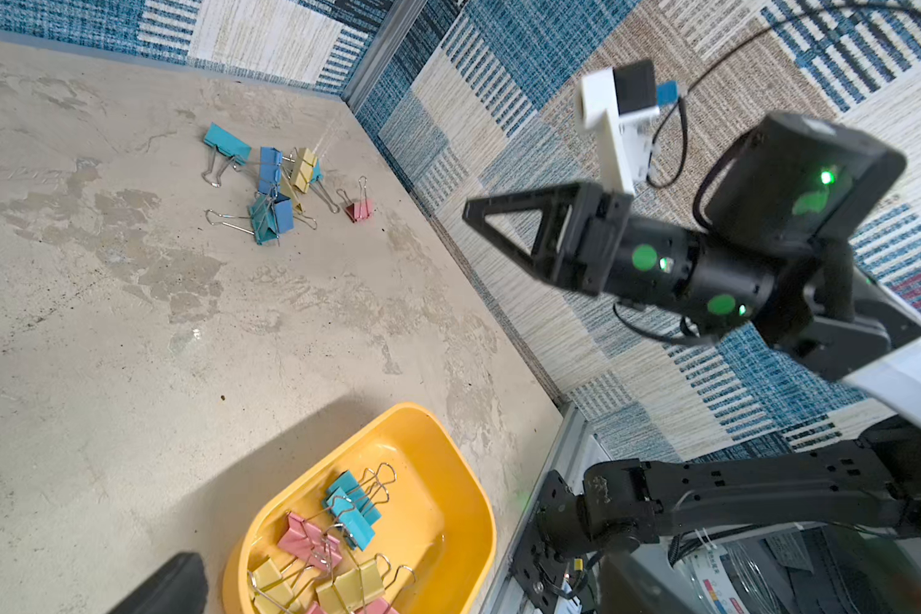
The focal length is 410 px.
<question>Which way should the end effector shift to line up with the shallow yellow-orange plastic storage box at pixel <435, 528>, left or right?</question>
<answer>right</answer>
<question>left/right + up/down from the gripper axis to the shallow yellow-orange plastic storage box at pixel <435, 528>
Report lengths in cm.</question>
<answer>right 3.1 cm and down 27.8 cm</answer>
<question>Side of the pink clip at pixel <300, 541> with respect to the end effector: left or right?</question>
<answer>left</answer>
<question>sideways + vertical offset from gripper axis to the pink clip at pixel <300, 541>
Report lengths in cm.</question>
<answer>left 8.3 cm and down 19.0 cm</answer>
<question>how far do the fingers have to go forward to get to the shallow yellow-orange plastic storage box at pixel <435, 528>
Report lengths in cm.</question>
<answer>24.3 cm</answer>
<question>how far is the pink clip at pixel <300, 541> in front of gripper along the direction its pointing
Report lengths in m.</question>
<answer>0.159 m</answer>
